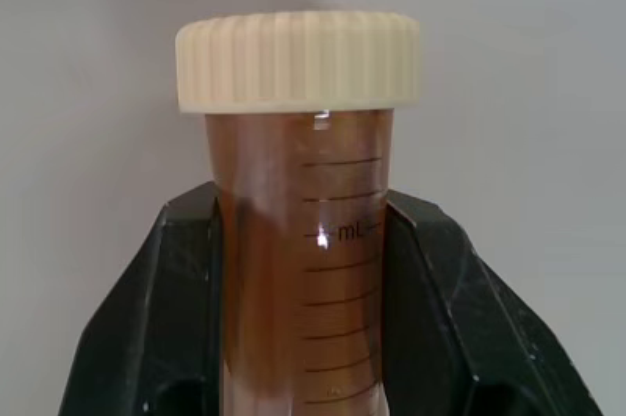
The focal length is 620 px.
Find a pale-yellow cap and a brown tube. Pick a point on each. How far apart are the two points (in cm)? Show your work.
Pale-yellow cap: at (299, 63), depth: about 7.9 cm
Brown tube: at (305, 313), depth: about 8.4 cm
Offset across the image: about 3.3 cm
Depth offset = 8.4 - 7.9 = 0.5 cm
Distance = sqrt(offset across the image^2 + depth offset^2) = sqrt(3.3^2 + 0.5^2) = 3.3 cm
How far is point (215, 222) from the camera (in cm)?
8.5
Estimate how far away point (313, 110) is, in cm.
8.0
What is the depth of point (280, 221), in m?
0.083
